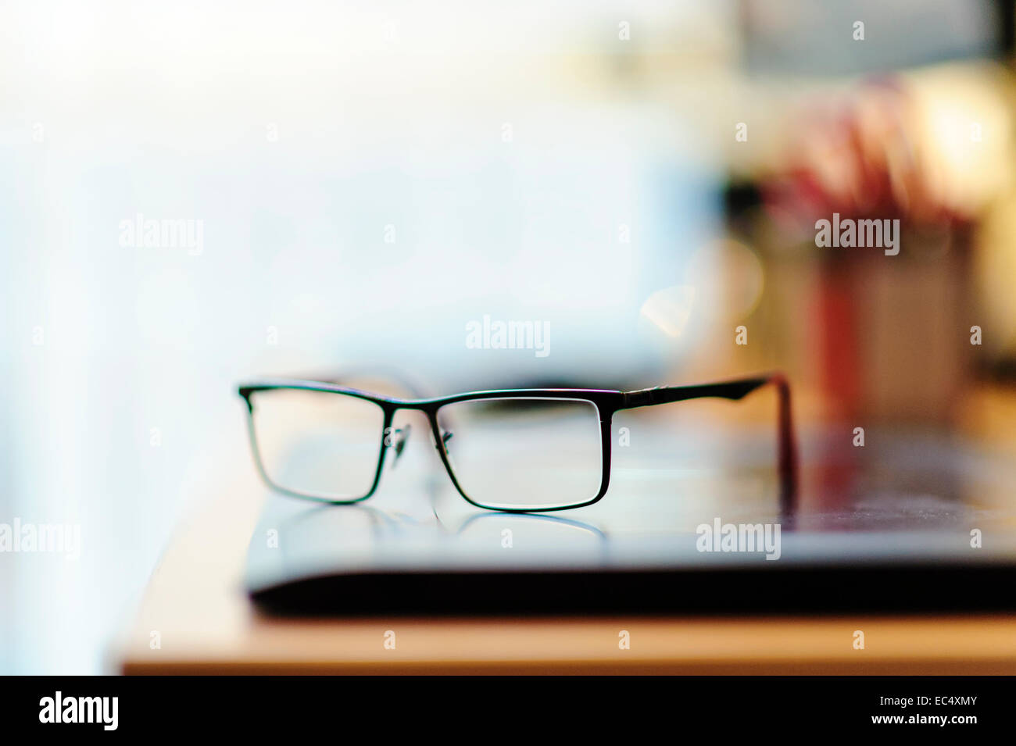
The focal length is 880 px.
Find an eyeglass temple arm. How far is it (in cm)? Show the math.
Location: (738, 394)
Endpoints: (629, 392), (795, 448)
Size in the image = √((795 - 629)² + (448 - 392)²) = 175 px
Real size ≈ 5.6 cm
Depth = focal length × real size / size in the image = 880 × 5.6 / 175 = 28.2 cm
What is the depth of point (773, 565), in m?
0.203
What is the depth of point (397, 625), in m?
0.206
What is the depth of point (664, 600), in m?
0.205
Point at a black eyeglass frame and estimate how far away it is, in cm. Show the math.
Location: (595, 397)
Endpoints: (250, 426), (791, 422)
Size in the image = √((791 - 250)² + (426 - 422)²) = 541 px
Real size ≈ 16.0 cm
Depth = focal length × real size / size in the image = 880 × 16.0 / 541 = 26.0 cm
